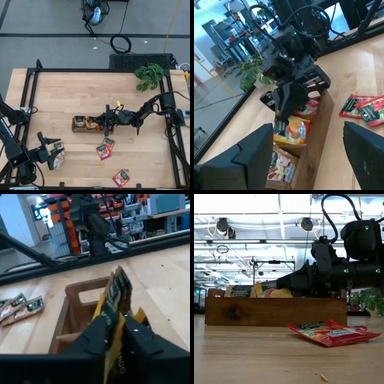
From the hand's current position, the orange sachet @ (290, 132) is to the left.
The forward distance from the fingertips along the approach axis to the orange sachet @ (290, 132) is 19.5 cm.
